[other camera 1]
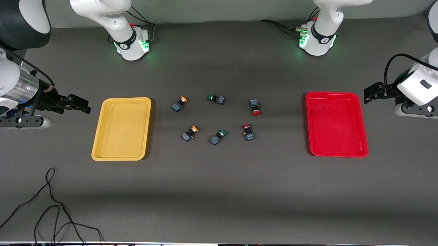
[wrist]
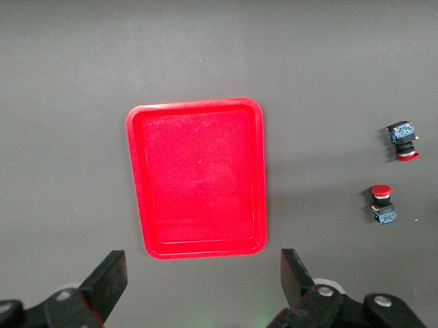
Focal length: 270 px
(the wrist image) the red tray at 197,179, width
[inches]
10.6
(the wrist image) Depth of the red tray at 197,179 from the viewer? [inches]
22.2
